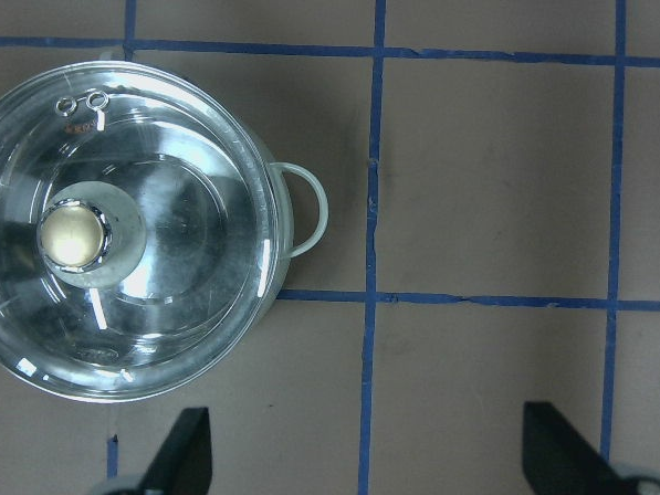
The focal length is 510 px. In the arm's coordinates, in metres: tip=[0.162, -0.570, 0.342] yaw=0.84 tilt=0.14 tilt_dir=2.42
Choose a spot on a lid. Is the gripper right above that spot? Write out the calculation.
Lid: at (125, 245)
Going straight down, the gripper lands at: (339, 306)
Offset right in the image ≈ -0.141 m
Offset up in the image ≈ 0.059 m
Image right, in the arm's axes = (cos(yaw), sin(yaw)) = (cos(0.84), sin(0.84)) = (0.667, 0.745)
Image up, in the arm's axes = (-sin(yaw), cos(yaw)) = (-0.745, 0.667)
Move = offset right × image right + offset up × image up = -0.141 × (0.667, 0.745) + 0.059 × (-0.745, 0.667) = (-0.138, -0.066) m
Goal = tip + move = (0.162, -0.570) + (-0.138, -0.066) = (0.024, -0.636) m
Length of the move = √((-0.138)² + (-0.066)²) = 0.153 m
Lined up (within 0.02 m)? 0.153 ≥ 0.02, so no
